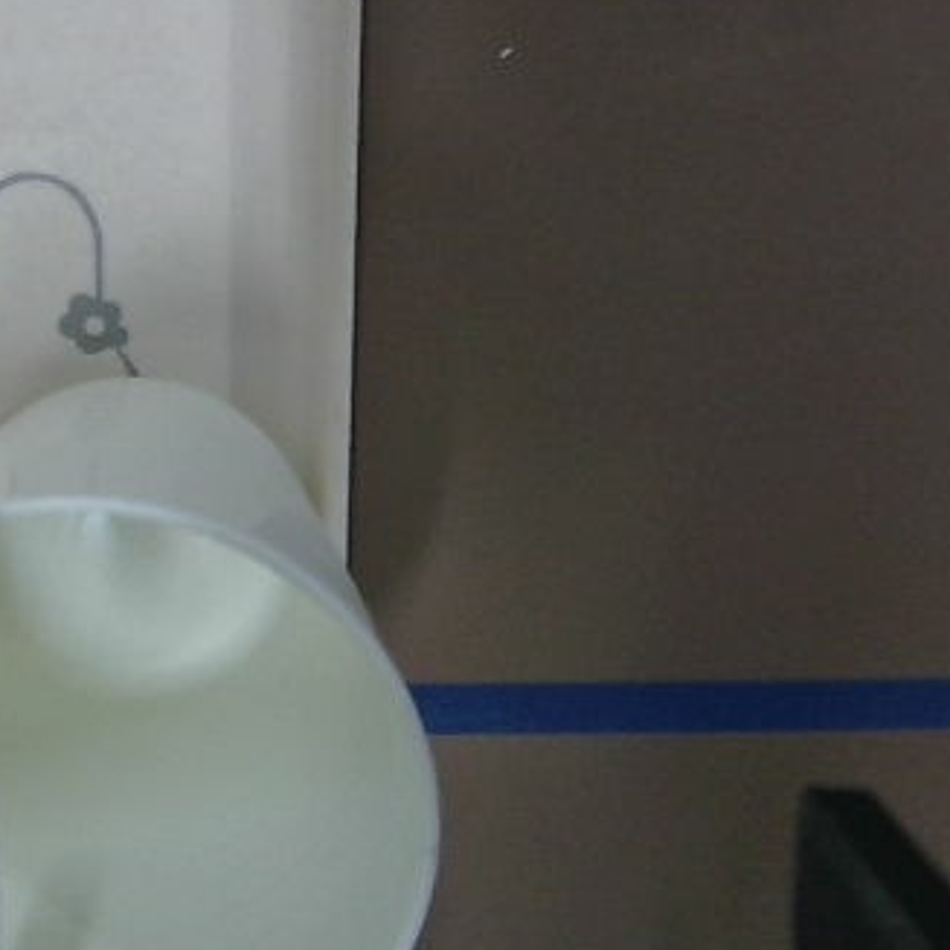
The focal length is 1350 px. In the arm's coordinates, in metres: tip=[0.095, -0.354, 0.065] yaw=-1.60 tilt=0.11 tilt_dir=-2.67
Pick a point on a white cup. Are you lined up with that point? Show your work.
White cup: pixel (111, 628)
Going straight down, the gripper lands at: (408, 819)
Offset right in the image ≈ -0.042 m
Offset up in the image ≈ -0.004 m
Image right, in the arm's axes = (cos(yaw), sin(yaw)) = (cos(-1.60), sin(-1.60)) = (-0.029, -1.000)
Image up, in the arm's axes = (-sin(yaw), cos(yaw)) = (1.000, -0.029)
Move = offset right · image right + offset up · image up = -0.042 · (-0.029, -1.000) + (-0.004) · (1.000, -0.029) = (-0.003, 0.042) m
Goal = tip + move = (0.095, -0.354) + (-0.003, 0.042) = (0.092, -0.312) m
Distance to move = √((-0.003)² + 0.042²) = 0.042 m
Lined up (within 0.02 m)? 0.042 ≥ 0.02, so no
